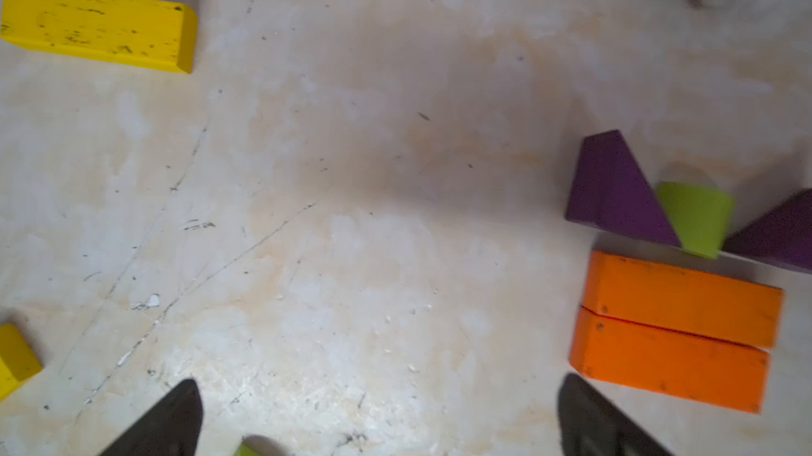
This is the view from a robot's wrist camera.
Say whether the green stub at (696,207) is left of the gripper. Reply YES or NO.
NO

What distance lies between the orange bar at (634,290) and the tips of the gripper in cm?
I'd put it at 16.4 centimetres.

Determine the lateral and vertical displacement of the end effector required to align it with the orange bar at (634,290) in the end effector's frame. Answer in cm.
You'd move 13.4 centimetres to the right and 3.6 centimetres down.

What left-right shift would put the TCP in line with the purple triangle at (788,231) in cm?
Maybe 20.5 centimetres to the right.

